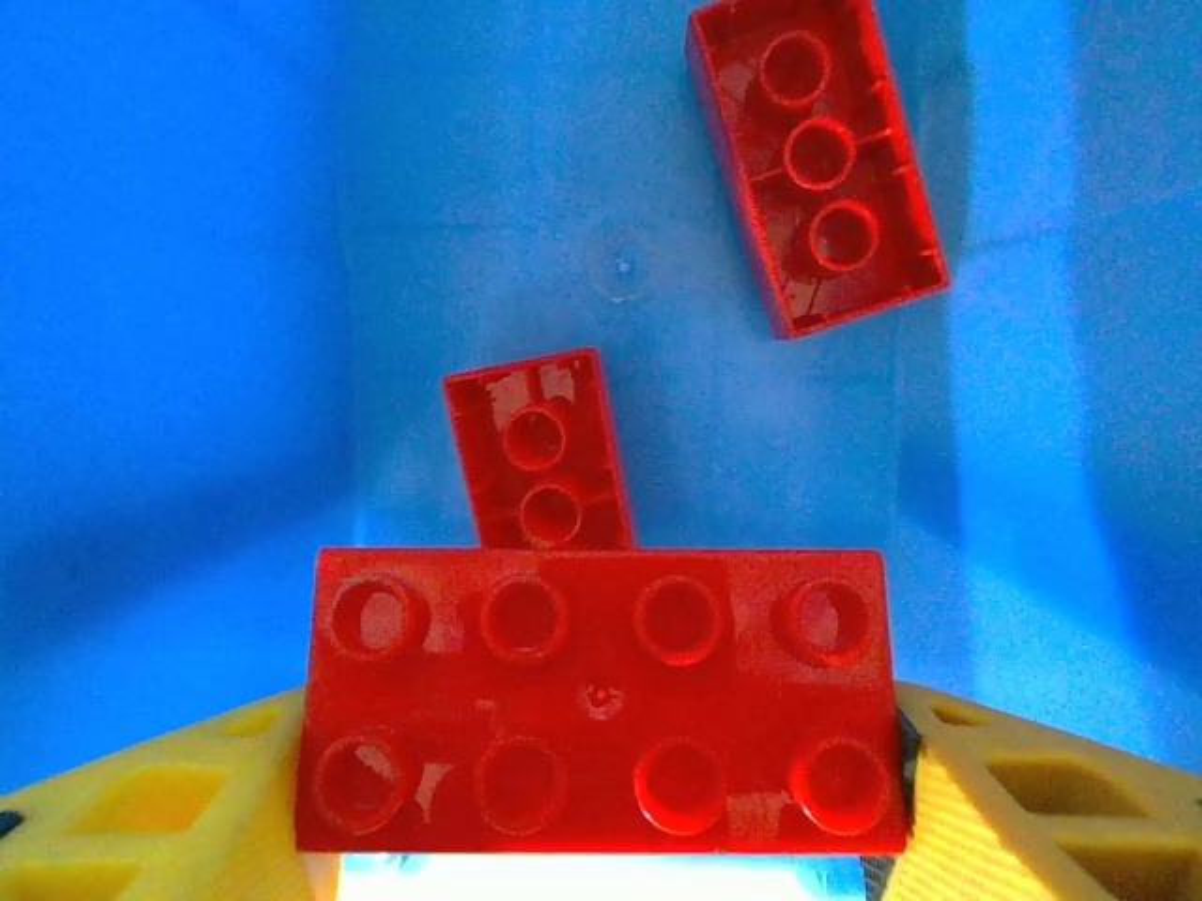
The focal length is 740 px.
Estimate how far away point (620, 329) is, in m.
0.171
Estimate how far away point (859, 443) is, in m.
0.171
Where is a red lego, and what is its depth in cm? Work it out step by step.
Pixel: (508, 699)
Endpoints: (307, 700), (895, 702)
Size in the image = sqrt((895 - 307)**2 + (702 - 700)**2) = 588 px
Physical size ~ 6.2 cm
Distance from the camera = focal length * physical size / size in the image = 740 * 6.2 / 588 = 7.8 cm
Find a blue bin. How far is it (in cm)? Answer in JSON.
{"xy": [378, 136], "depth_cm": 16.6}
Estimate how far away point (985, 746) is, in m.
0.073
